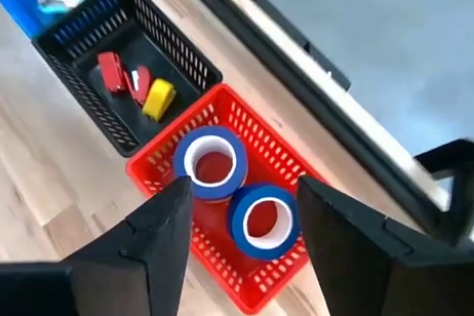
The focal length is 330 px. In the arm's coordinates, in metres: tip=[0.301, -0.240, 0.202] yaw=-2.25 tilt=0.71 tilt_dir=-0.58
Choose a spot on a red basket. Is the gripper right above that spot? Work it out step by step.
Red basket: at (250, 279)
Spot straight below the gripper: (246, 224)
Gap right in the picture ≈ 0.002 m
Gap up in the picture ≈ -0.044 m
Picture right, in the arm's axes = (cos(yaw), sin(yaw)) = (cos(-2.25), sin(-2.25)) = (-0.628, -0.778)
Picture up, in the arm's axes = (-sin(yaw), cos(yaw)) = (0.778, -0.628)
Move = gap right * picture right + gap up * picture up = 0.002 * (-0.628, -0.778) + (-0.044) * (0.778, -0.628) = (-0.035, 0.026) m
Target = tip + move = (0.301, -0.240) + (-0.035, 0.026) = (0.266, -0.214) m
Distance to move = sqrt((-0.035)^2 + 0.026^2) = 0.044 m
Lined up (within 0.02 m)? 0.044 >= 0.02, so no
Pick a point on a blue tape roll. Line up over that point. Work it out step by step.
Blue tape roll: at (209, 140)
Spot straight below the gripper: (246, 224)
Gap right in the picture ≈ -0.030 m
Gap up in the picture ≈ 0.070 m
Picture right, in the arm's axes = (cos(yaw), sin(yaw)) = (cos(-2.25), sin(-2.25)) = (-0.628, -0.778)
Picture up, in the arm's axes = (-sin(yaw), cos(yaw)) = (0.778, -0.628)
Move = gap right * picture right + gap up * picture up = -0.030 * (-0.628, -0.778) + 0.070 * (0.778, -0.628) = (0.073, -0.021) m
Target = tip + move = (0.301, -0.240) + (0.073, -0.021) = (0.374, -0.261) m
Distance to move = sqrt(0.073^2 + (-0.021)^2) = 0.076 m
Lined up before moving (within 0.02 m)? 0.076 >= 0.02, so no
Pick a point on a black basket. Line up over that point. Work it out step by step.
Black basket: at (116, 23)
Spot straight below the gripper: (246, 224)
Gap right in the picture ≈ -0.137 m
Gap up in the picture ≈ 0.214 m
Picture right, in the arm's axes = (cos(yaw), sin(yaw)) = (cos(-2.25), sin(-2.25)) = (-0.628, -0.778)
Picture up, in the arm's axes = (-sin(yaw), cos(yaw)) = (0.778, -0.628)
Move = gap right * picture right + gap up * picture up = -0.137 * (-0.628, -0.778) + 0.214 * (0.778, -0.628) = (0.253, -0.028) m
Target = tip + move = (0.301, -0.240) + (0.253, -0.028) = (0.554, -0.268) m
Distance to move = sqrt(0.253^2 + (-0.028)^2) = 0.255 m
Lined up before moving (within 0.02 m)? 0.255 >= 0.02, so no
